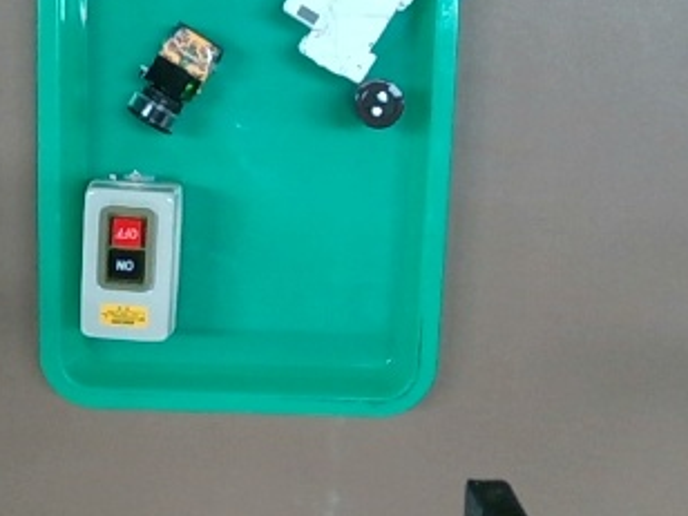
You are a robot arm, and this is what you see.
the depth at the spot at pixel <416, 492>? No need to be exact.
64 cm

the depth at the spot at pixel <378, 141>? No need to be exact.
58 cm

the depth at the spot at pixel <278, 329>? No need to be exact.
60 cm

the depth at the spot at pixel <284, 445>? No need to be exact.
63 cm

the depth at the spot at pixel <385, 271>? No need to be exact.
60 cm

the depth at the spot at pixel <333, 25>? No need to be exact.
52 cm

